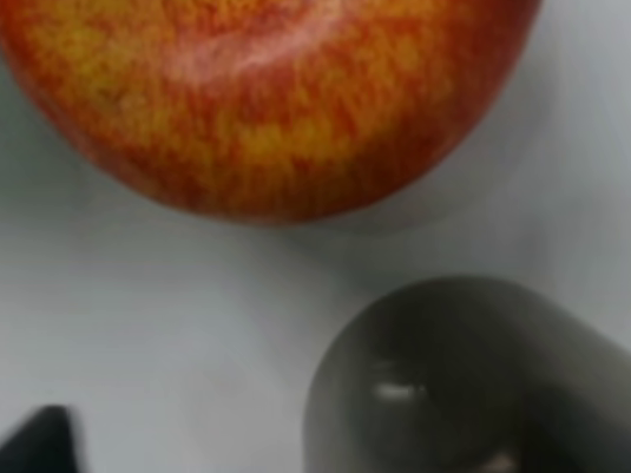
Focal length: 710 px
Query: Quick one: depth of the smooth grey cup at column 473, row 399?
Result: 16.6 cm
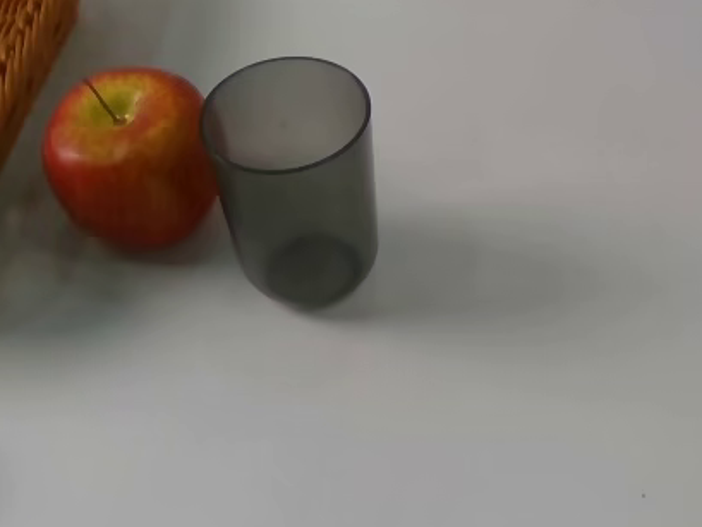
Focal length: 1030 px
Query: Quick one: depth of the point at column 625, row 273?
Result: 45.9 cm
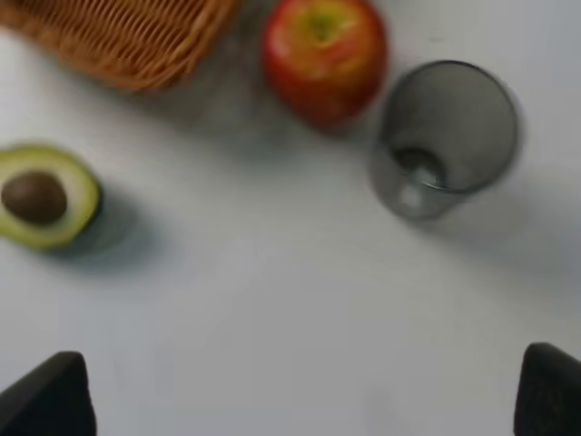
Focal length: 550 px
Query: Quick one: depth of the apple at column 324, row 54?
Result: 31.5 cm
